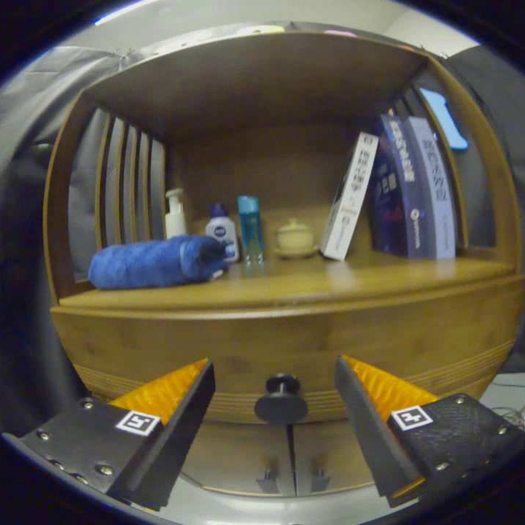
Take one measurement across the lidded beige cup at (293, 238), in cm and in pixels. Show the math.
Actual size ≈ 6.9 cm
Edges: (276, 238), (314, 238)
Size in the image = 314 − 276 = 38 px
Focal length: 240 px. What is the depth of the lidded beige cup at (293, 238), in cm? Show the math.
Depth = focal length × actual size ÷ size in the image = 240 × 6.9 ÷ 38 = 43.6 cm
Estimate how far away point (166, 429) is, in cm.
6.4
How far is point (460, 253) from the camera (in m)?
0.27
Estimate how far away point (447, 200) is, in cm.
26.0
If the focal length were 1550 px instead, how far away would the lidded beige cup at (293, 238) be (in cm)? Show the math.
Depth = focal length × actual size ÷ size in the image = 1550 × 6.9 ÷ 38 = 281.4 cm
